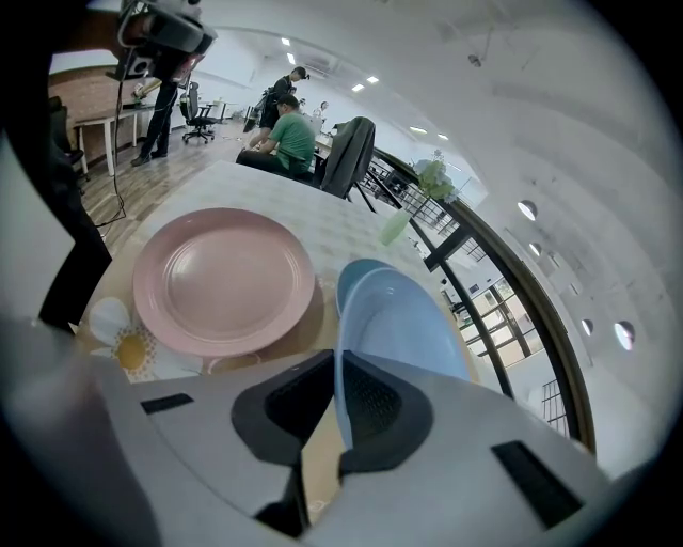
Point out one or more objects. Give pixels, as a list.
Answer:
- round pale-blue plastic plate [395,321]

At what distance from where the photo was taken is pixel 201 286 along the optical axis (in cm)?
18.0

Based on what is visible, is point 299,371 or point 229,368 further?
point 229,368

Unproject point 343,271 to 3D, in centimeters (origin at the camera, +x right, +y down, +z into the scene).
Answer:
(0.5, 0.0, 28.4)

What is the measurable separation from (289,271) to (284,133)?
1.376 m

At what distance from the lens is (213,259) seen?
0.699 feet

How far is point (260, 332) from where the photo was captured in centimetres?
17.7

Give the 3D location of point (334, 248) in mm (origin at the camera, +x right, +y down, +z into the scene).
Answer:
(-13, -55, 374)

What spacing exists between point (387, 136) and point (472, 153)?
2.326 metres

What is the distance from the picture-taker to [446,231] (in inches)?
161.30

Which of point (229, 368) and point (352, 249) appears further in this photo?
point (352, 249)

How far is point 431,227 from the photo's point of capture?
416.2 cm

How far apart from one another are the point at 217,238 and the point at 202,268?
69 mm

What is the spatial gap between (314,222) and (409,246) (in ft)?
1.342

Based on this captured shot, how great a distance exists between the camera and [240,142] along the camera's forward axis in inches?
103.18

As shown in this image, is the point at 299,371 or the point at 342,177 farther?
the point at 342,177

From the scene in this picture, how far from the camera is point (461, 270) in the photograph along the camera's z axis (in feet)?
14.044

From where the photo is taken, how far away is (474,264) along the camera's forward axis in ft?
13.393
